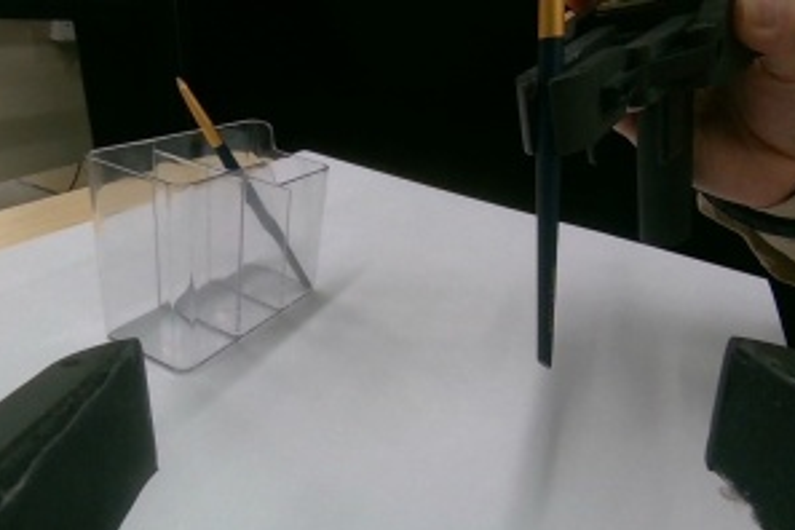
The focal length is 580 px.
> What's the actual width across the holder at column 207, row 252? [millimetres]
About 130 millimetres
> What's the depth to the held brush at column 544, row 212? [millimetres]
About 191 millimetres
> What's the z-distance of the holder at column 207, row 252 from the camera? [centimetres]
About 27.6 centimetres
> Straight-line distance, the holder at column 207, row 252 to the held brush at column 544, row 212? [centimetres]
About 16.0 centimetres
